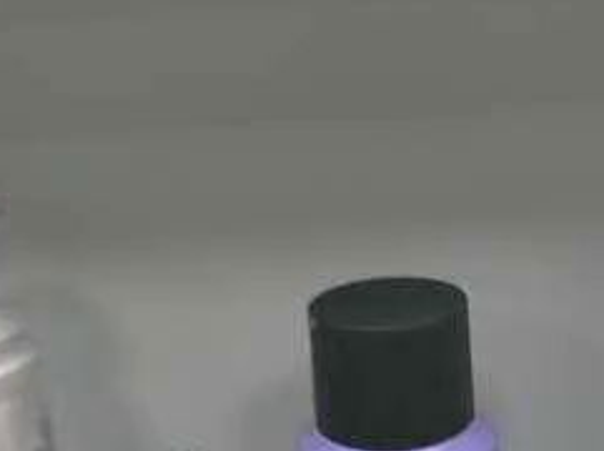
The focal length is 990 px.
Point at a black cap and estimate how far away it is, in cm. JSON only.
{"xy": [389, 339], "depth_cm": 20.3}
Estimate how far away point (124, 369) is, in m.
0.27
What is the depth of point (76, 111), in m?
0.24
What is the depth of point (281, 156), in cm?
25.2
